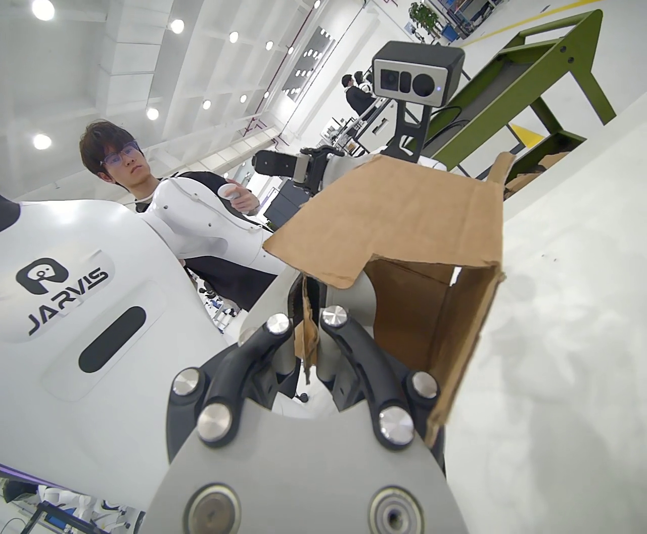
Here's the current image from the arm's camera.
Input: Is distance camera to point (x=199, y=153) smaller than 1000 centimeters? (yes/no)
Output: yes
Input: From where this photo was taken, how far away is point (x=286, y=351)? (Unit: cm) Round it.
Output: 8 centimeters
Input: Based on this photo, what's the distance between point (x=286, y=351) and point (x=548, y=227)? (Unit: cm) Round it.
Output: 55 centimeters
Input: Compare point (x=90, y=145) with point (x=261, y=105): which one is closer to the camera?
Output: point (x=90, y=145)
